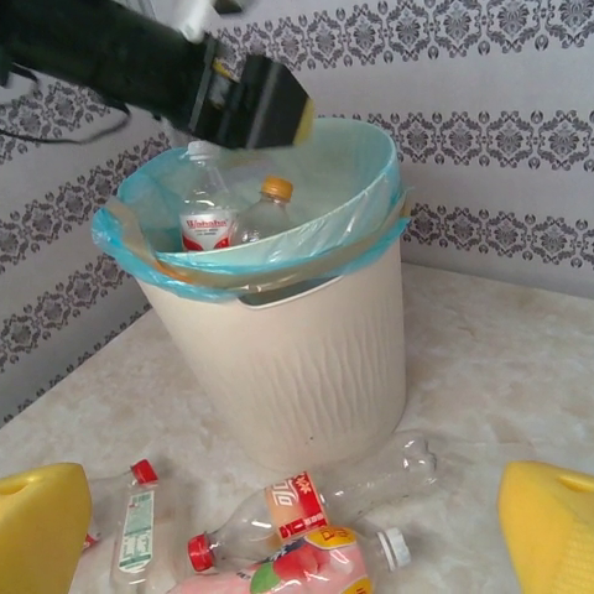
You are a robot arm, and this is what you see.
Prompt: From the camera's view, which way should the pink-labelled bottle near 328,495 not be slid if it is meant to get closer to the red cap near 198,550 sideways: left or right?
Response: right

Prompt: Measuring how far the pink-labelled bottle near 328,495 is from the red cap near 198,550, with the tape's end hooked on the pink-labelled bottle near 328,495, which way does the tape run across the photo: right or left?
Response: left

